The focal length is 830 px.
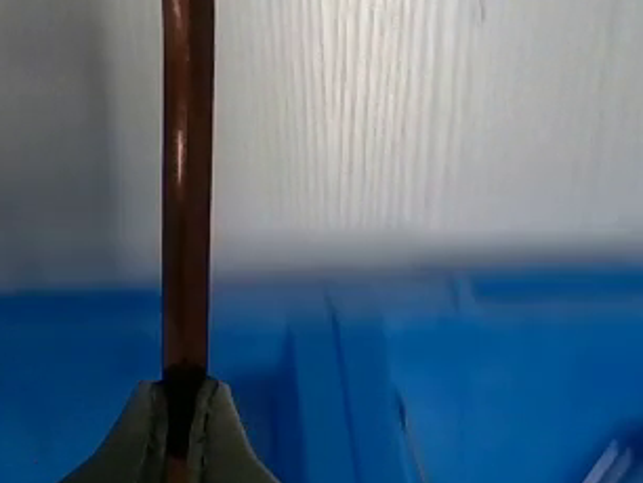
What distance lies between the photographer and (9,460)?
0.286 m

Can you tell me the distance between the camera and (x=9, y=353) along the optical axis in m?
0.222

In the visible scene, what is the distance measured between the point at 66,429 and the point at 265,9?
16.0 centimetres

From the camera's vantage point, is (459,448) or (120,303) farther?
(459,448)

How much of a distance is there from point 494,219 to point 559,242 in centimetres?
2.5

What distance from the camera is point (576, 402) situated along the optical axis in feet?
1.015

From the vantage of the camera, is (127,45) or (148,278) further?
(148,278)

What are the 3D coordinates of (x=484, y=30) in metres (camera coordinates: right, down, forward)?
(0.049, -0.064, 0.266)

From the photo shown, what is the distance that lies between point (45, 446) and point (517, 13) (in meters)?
0.216

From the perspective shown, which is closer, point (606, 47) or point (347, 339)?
point (347, 339)

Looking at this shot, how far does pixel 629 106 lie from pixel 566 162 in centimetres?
2.5

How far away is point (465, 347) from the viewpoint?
23.8 cm

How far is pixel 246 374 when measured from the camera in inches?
9.03

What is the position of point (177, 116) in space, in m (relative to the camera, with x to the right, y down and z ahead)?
(-0.022, -0.019, 0.127)

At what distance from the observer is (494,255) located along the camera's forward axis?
29.0 centimetres

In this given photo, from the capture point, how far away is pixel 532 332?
0.241 metres

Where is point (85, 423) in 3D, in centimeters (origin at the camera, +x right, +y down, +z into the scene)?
(-8.5, 6.5, 28.6)

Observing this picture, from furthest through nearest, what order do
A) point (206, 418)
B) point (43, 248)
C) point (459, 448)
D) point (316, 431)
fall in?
point (459, 448)
point (43, 248)
point (316, 431)
point (206, 418)

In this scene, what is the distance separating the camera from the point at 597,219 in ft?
0.953

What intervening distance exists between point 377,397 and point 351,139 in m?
0.094

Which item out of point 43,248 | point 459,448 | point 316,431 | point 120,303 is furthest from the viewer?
point 459,448

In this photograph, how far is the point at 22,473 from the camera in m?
0.289

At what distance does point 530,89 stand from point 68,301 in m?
0.159
